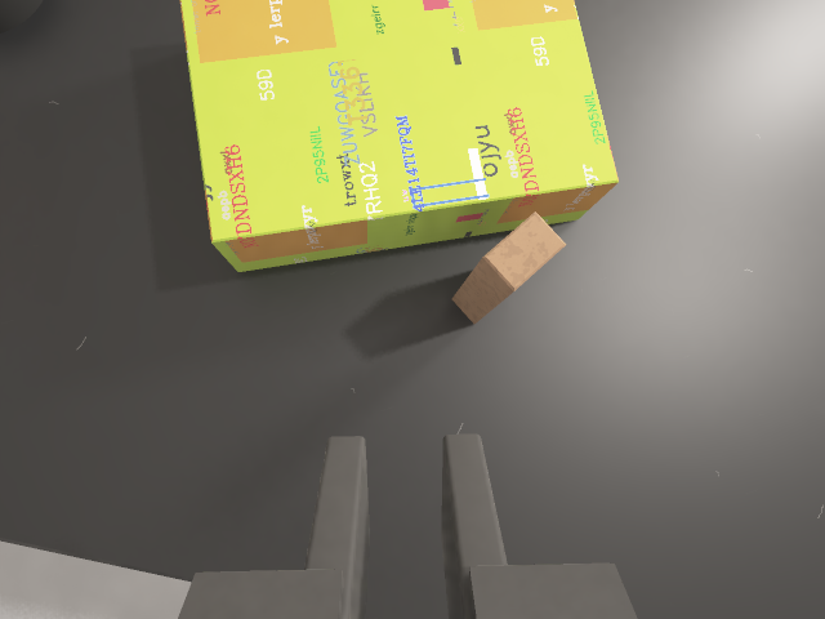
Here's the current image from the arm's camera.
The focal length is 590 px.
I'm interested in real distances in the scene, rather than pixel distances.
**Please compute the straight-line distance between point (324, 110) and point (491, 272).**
10.1 cm

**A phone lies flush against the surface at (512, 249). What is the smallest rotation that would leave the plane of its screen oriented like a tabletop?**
0 deg

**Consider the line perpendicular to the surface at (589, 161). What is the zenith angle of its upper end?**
0 deg

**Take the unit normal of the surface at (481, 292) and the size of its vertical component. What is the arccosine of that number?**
90 deg

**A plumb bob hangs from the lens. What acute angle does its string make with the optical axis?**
11 deg

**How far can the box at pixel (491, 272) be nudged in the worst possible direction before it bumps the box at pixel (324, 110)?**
1.6 cm

